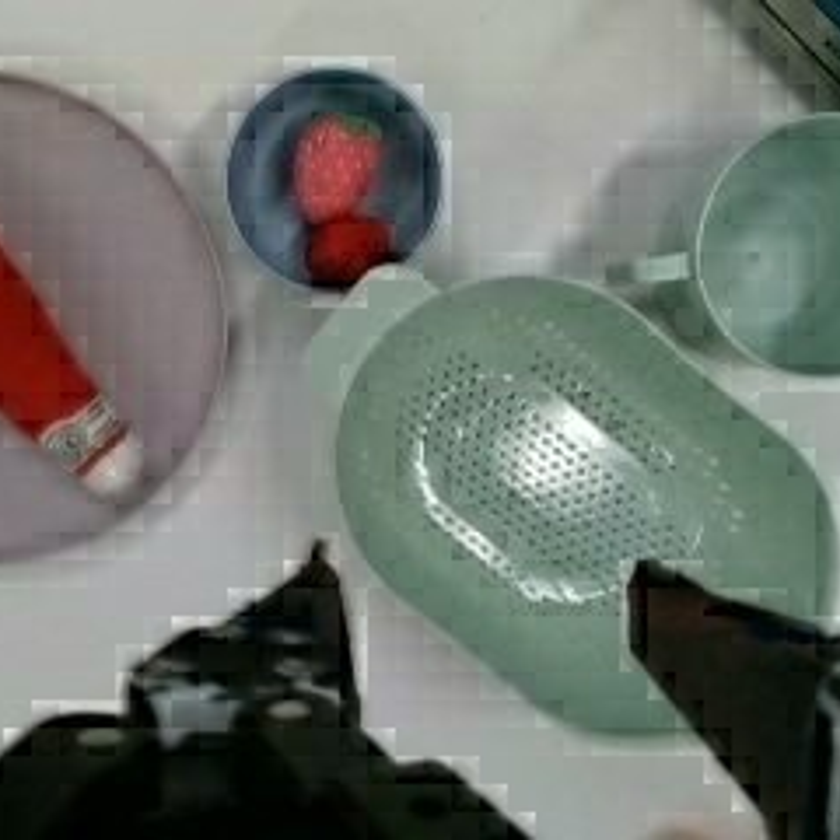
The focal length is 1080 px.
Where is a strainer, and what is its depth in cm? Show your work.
Location: (579, 474)
Edge pixels: (456, 635), (689, 360)
Apparent span = √((689 − 456)² + (635 − 360)²) = 360 px
True span ≈ 16.7 cm
Distance = focal length × true span ÷ apparent span = 1080 × 16.7 ÷ 360 = 50.1 cm
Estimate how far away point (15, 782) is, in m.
0.098
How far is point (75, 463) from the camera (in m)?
0.540
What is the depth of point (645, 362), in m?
0.496
